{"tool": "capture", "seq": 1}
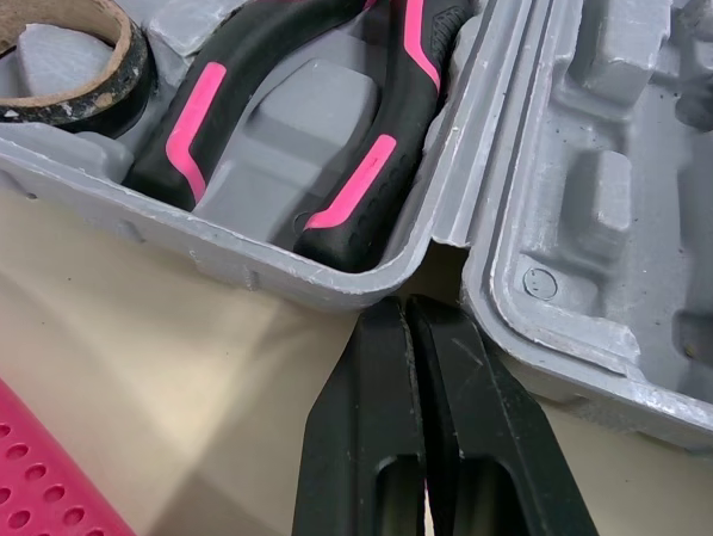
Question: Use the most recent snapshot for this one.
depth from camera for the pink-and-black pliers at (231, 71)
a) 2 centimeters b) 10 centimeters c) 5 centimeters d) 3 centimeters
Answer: b

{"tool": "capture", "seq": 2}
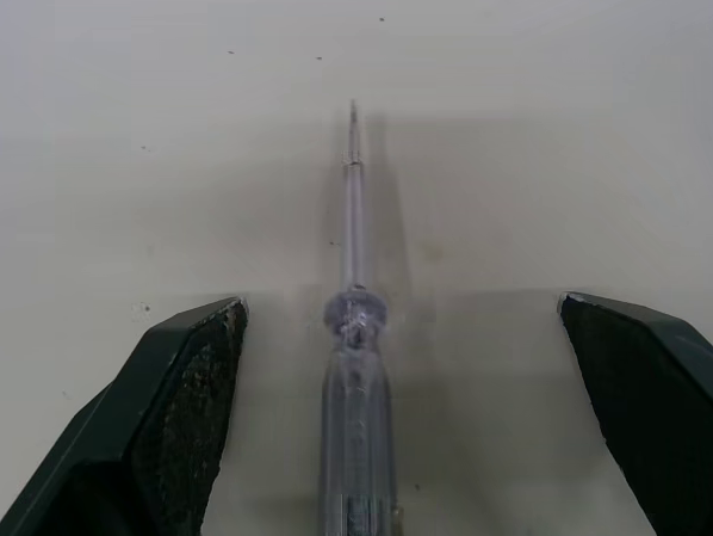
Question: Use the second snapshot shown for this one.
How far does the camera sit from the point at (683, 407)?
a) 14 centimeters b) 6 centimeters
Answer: b

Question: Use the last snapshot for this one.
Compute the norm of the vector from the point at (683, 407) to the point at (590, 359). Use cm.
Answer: 2 centimeters

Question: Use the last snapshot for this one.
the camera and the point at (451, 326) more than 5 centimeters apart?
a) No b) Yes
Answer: b

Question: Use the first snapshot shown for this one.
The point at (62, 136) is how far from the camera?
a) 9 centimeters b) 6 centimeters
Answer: a

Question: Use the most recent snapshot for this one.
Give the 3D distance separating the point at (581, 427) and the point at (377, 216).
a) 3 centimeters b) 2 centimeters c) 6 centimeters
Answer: c

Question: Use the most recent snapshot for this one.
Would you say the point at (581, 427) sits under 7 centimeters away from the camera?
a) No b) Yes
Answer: a

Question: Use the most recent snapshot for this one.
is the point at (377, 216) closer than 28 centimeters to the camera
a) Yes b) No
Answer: a

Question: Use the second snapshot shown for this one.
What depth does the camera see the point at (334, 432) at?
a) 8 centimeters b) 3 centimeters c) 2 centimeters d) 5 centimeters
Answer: a

